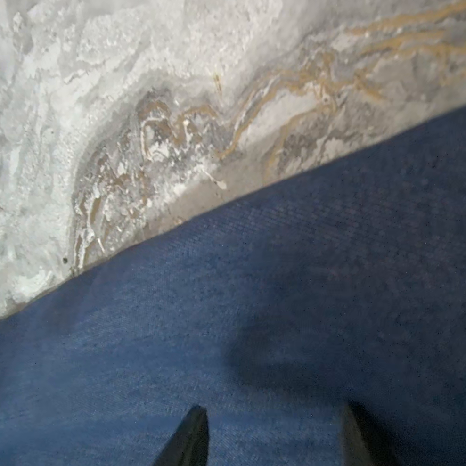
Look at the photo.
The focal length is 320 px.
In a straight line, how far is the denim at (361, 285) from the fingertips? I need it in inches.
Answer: approx 1.8in
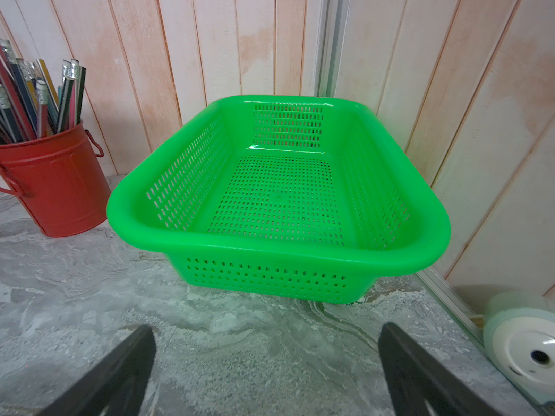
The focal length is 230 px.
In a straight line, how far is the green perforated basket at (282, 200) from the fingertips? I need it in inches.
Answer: approx 10.3in
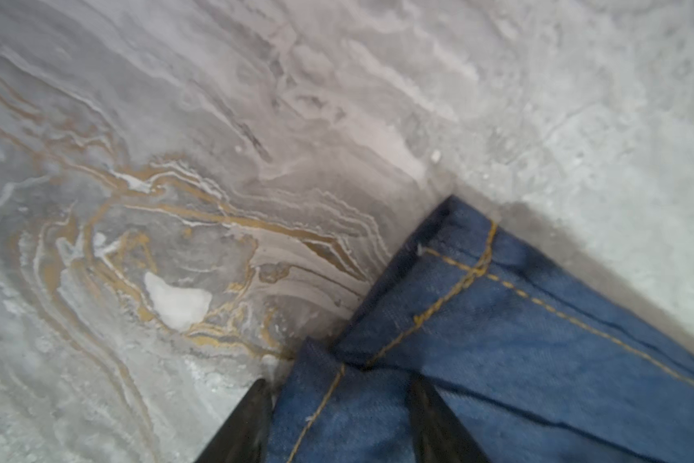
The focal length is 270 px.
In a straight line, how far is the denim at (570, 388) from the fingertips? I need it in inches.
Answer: approx 3.0in
